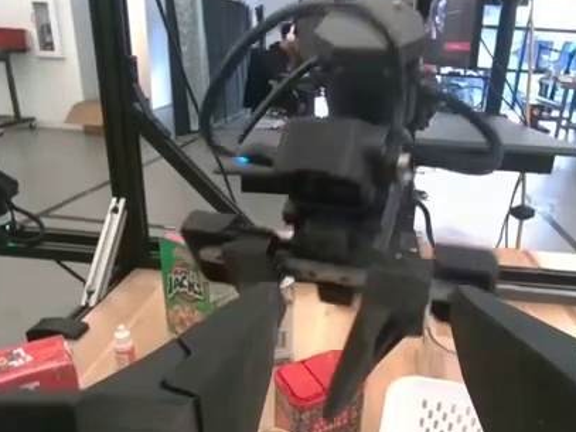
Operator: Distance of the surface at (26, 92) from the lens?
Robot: about 534 centimeters
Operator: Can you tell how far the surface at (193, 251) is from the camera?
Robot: about 29 centimeters
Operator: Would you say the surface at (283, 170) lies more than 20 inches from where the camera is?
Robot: no
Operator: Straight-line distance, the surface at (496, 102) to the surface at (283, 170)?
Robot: about 132 centimeters
